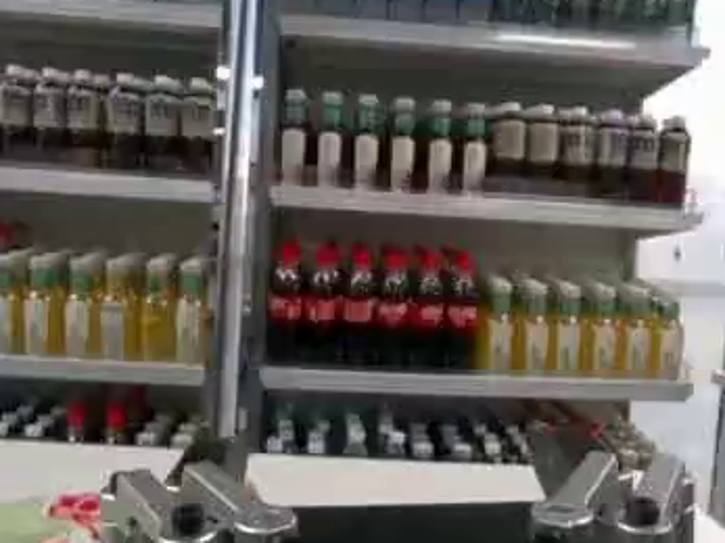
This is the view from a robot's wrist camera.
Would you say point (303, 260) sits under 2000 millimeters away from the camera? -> Yes.
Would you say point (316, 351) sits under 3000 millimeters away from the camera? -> Yes.
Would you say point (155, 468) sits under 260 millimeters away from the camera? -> No.
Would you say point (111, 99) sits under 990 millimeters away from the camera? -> No.
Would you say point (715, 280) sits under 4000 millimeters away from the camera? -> Yes.
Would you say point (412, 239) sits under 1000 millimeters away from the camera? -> No.
